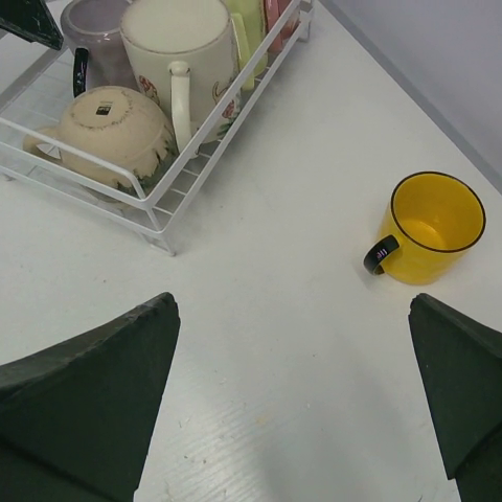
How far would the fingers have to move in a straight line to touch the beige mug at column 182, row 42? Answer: 30.7 cm
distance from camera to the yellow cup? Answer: 44.5 cm
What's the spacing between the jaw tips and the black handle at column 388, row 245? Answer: 23.2 cm
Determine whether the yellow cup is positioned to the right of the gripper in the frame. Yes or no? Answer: yes
